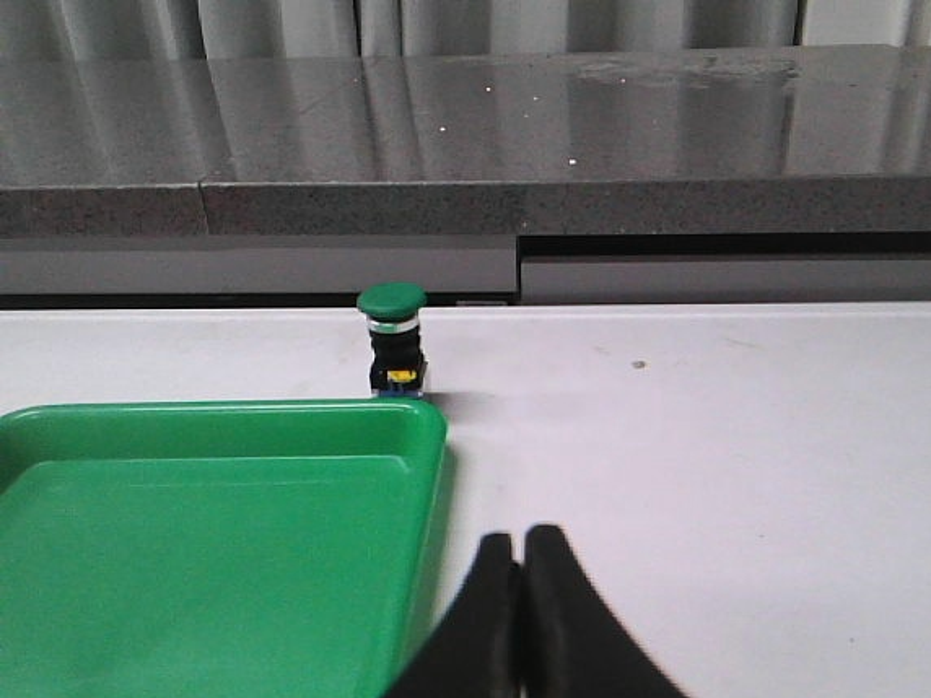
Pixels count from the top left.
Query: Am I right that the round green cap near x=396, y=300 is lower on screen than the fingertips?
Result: No
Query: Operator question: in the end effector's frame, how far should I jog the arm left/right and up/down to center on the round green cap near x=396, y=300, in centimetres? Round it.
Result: 7 cm to the left, 5 cm down
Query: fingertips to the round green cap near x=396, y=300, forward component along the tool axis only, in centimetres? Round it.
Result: 33 cm
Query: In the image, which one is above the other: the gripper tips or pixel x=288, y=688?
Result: The gripper tips
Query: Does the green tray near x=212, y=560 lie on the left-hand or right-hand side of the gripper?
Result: Left
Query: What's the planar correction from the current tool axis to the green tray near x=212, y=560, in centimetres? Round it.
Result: 15 cm to the left, 14 cm down
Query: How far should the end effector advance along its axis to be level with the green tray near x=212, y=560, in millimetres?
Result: 221 mm
